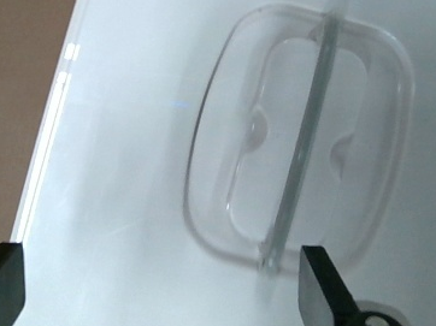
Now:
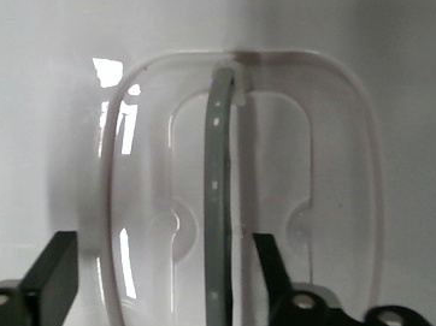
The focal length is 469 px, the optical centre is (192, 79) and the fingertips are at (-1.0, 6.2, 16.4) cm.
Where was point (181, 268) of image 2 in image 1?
[246, 160]
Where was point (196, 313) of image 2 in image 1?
[250, 198]
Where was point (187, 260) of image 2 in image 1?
[253, 155]
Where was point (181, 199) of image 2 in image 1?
[261, 108]
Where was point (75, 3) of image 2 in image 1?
out of view
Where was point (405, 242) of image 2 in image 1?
[409, 183]
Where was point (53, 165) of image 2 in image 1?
[176, 57]
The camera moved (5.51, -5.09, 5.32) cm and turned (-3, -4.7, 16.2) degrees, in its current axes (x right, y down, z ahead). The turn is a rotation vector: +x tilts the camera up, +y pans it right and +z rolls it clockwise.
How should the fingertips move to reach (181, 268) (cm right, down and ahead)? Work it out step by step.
Match in image 1: (246, 160)
Lens distortion: small
With the camera's turn undone = (246, 160) rotated by (3, 4.7, -16.2) degrees = (302, 112)
Disparity in y = 112 - 268 = -156 px
Pixels from centre = 112 - 79 = 33 px
Depth = (focal length * move down - pixels from centre * move ahead) / disparity = (469 * (-5.09) - 33 * 5.32) / (-156) = (-2387.21 - 175.56) / (-156) = -2562.77 / (-156) = 16.4 cm
Right of the camera = (x - centre x) * depth / focal length = (181 - 192) * 16.4 / 469 = -0.4 cm
Down from the camera = (y - centre y) * depth / focal length = (268 - 79) * 16.4 / 469 = 6.6 cm
From the fingertips = (right, down, depth) - fingertips = (-0.4, 6.6, 16.4) - (-1.0, 6.2, 16.4) = (0.6, 0.4, 0.0) cm
Between the fingers? yes
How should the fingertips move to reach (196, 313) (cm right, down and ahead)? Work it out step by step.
Match in image 1: (250, 198)
Lens distortion: small
With the camera's turn undone = (250, 198) rotated by (3, 4.7, -16.2) degrees = (316, 148)
Disparity in y = 148 - 313 = -165 px
Pixels from centre = 148 - 79 = 69 px
Depth = (focal length * move down - pixels from centre * move ahead) / disparity = (469 * (-5.09) - 69 * 5.32) / (-165) = (-2387.21 - 367.08) / (-165) = -2754.29 / (-165) = 16.7 cm
Right of the camera = (x - centre x) * depth / focal length = (196 - 192) * 16.7 / 469 = 0.1 cm
Down from the camera = (y - centre y) * depth / focal length = (313 - 79) * 16.7 / 469 = 8.3 cm
From the fingertips = (right, down, depth) - fingertips = (0.1, 8.3, 16.7) - (-1.0, 6.2, 16.4) = (1.1, 2.1, 0.3) cm
Between the fingers? no
